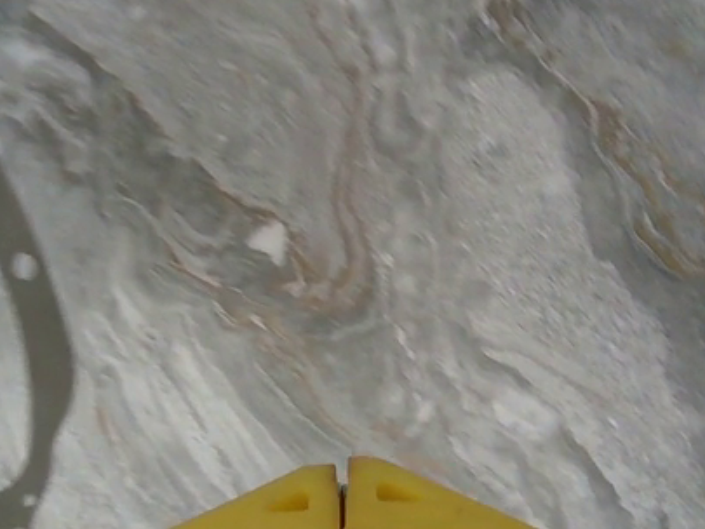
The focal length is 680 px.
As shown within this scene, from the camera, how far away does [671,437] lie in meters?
0.238

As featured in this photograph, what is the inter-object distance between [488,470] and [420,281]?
0.257ft

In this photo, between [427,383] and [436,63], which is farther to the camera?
[436,63]

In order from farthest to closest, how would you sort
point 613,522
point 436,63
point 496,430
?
point 436,63 → point 496,430 → point 613,522

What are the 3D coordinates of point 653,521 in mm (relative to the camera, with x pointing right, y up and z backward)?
(101, -86, -232)

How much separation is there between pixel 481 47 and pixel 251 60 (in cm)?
11.9

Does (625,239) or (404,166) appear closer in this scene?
(625,239)

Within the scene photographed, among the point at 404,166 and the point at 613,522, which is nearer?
the point at 613,522

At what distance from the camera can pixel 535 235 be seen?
27.4 centimetres

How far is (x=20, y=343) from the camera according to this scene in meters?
0.341

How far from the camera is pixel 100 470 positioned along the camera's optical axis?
305mm

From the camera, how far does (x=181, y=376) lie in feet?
1.004

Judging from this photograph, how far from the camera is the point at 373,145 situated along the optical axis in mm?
311

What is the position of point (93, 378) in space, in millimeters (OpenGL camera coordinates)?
(-123, -54, -321)

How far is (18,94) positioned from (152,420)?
226 mm

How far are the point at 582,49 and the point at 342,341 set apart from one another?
0.162 metres

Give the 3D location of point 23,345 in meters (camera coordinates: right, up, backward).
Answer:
(-0.167, -0.041, -0.341)

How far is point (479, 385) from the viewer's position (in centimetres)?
26.4

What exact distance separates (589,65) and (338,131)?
11.4cm

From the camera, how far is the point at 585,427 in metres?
0.248

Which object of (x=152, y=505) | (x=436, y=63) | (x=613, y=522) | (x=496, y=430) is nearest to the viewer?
(x=613, y=522)

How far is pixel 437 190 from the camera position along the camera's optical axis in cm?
29.4

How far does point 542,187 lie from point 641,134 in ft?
0.143
